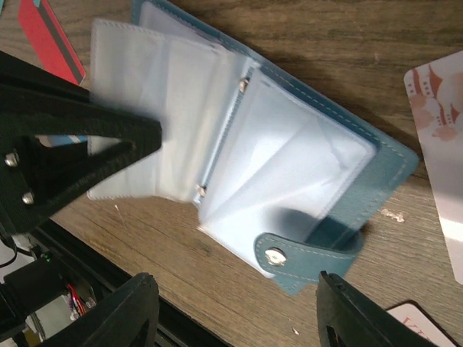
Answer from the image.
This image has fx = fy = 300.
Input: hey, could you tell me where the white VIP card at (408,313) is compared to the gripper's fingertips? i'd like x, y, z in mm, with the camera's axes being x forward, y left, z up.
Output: (40, -79, -25)
